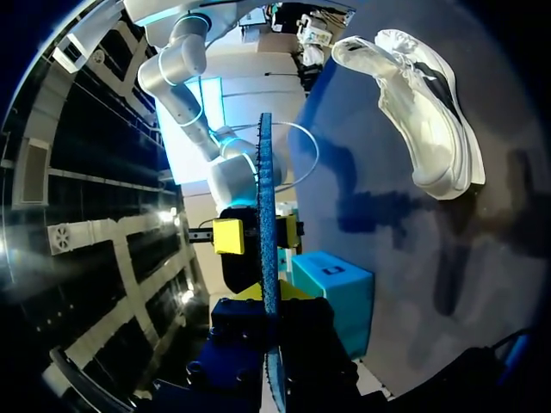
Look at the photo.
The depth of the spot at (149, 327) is 119 inches.
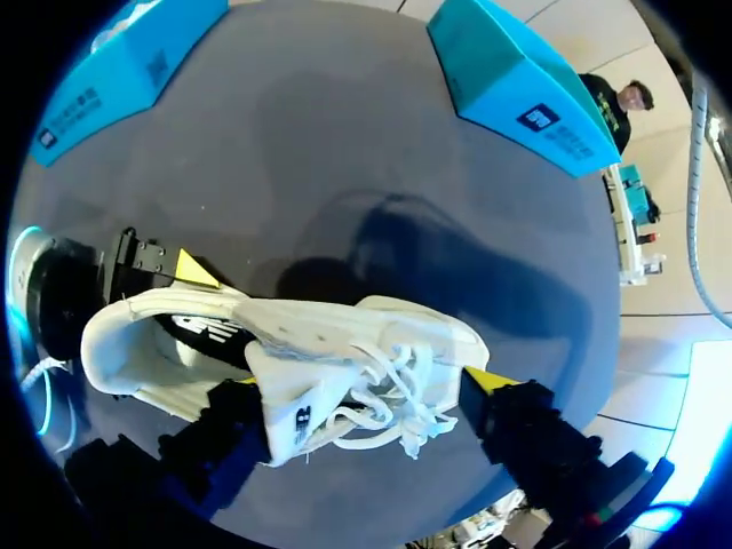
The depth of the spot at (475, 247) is 10 inches.
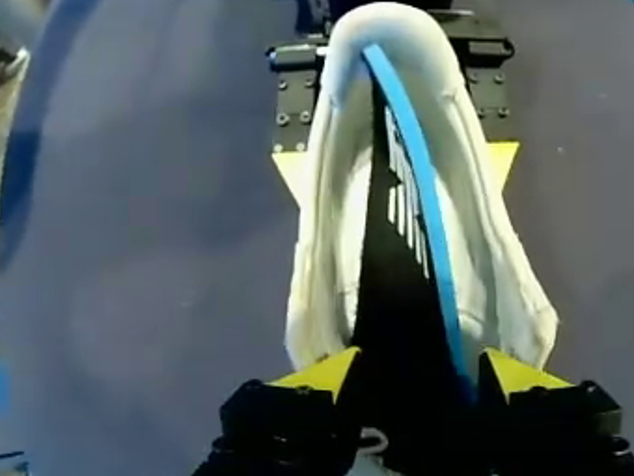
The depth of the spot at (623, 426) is 6 inches.
